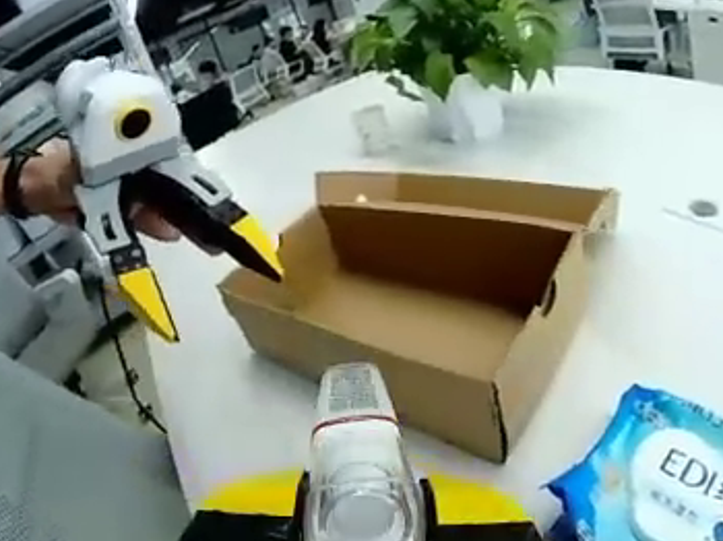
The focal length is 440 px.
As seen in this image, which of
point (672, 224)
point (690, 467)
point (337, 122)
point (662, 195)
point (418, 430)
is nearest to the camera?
point (690, 467)

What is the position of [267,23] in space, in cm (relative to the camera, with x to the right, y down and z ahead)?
(-132.0, -345.6, 531.9)

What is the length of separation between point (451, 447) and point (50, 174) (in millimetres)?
371

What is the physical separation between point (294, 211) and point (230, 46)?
567.1 centimetres

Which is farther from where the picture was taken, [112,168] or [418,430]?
[418,430]

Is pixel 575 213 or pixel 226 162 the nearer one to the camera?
pixel 575 213

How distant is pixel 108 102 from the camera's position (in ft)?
0.737

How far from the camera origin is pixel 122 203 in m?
0.268

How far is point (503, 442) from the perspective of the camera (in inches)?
9.76

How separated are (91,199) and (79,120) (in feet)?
0.178

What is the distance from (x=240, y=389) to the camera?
407 mm

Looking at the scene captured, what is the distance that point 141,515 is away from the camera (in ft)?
0.909

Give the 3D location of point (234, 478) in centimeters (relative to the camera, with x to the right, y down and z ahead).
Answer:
(-10.4, 17.0, 31.8)

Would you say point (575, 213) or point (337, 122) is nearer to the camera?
point (575, 213)

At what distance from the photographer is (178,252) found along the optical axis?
75.9cm

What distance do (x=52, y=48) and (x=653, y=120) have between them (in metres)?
3.795

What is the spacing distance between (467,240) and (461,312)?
0.068m

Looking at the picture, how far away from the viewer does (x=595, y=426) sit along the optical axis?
0.258 m

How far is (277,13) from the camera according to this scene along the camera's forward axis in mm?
5299

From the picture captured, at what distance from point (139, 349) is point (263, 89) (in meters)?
4.283

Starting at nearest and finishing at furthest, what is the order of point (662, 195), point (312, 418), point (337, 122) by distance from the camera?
point (312, 418)
point (662, 195)
point (337, 122)

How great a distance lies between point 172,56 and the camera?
487.2 cm

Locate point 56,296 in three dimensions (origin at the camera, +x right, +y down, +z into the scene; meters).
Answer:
(-1.331, 0.113, 1.572)
